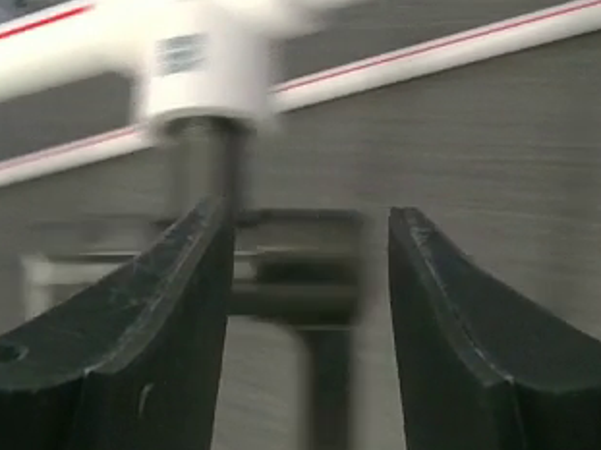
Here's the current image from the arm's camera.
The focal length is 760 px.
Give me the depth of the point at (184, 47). approx. 19.7 cm
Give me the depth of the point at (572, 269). approx. 51.6 cm
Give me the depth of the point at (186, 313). approx. 10.1 cm
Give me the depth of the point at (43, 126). approx. 84.6 cm
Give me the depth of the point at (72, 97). approx. 83.8 cm
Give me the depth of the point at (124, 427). approx. 7.3 cm
